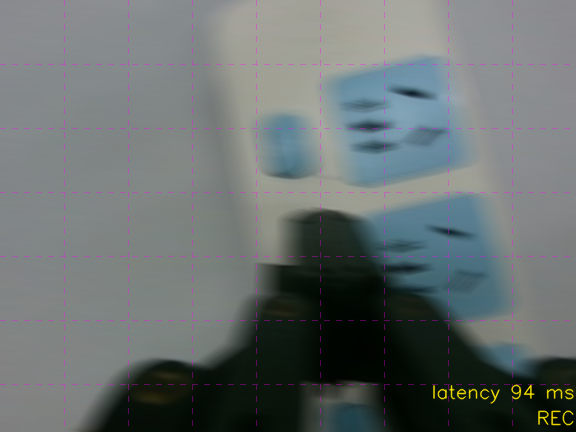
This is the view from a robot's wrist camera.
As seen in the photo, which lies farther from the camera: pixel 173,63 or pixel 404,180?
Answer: pixel 173,63
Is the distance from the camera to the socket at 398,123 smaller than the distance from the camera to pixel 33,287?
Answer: yes
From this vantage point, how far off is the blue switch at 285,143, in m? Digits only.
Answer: 0.114
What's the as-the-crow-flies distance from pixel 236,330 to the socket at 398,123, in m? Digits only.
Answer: 0.088
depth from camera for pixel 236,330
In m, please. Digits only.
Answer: 0.139
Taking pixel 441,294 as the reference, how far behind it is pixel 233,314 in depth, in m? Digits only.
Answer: 0.033
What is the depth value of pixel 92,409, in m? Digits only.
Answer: 0.139
